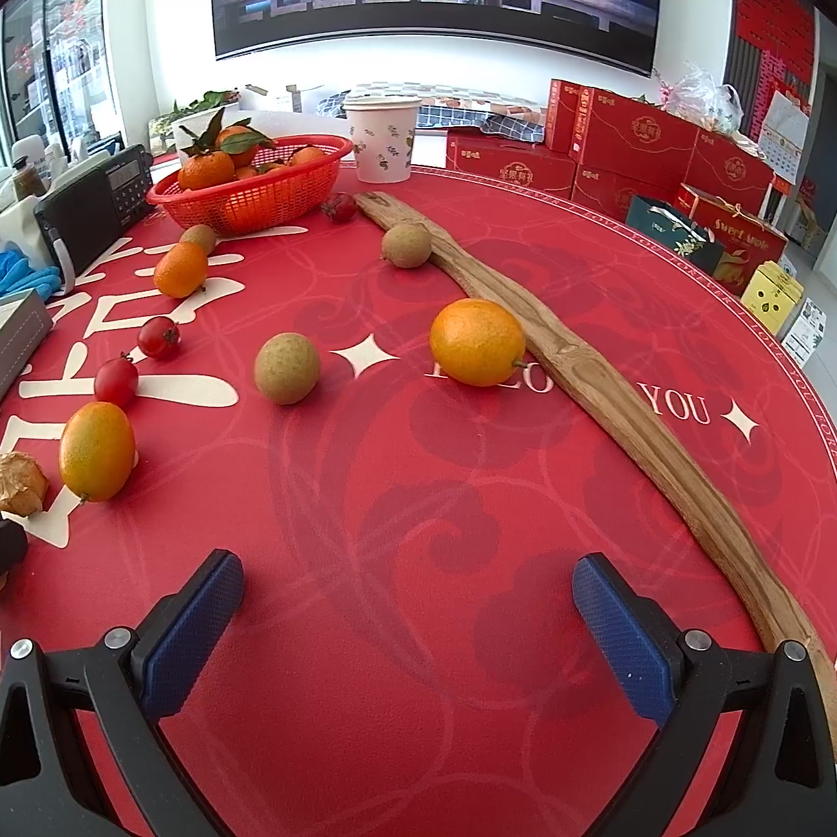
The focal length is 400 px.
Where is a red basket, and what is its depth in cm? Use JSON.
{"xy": [240, 207], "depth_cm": 22.0}
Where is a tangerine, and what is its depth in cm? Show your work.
Location: (476, 341)
Opposite edges: (429, 335), (524, 349)
Span in pixels = √((524 − 429)² + (349 − 335)²) = 96 px
Physical span ≈ 3.6 cm
Distance from the camera = focal length × physical span / span in pixels = 400 × 3.6 / 96 = 15.0 cm
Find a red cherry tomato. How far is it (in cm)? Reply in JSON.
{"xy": [158, 338], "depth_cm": 16.0}
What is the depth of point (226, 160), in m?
0.221
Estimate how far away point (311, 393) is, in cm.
15.6
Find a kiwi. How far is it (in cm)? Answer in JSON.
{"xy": [286, 367], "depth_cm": 13.8}
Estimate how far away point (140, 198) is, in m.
0.297
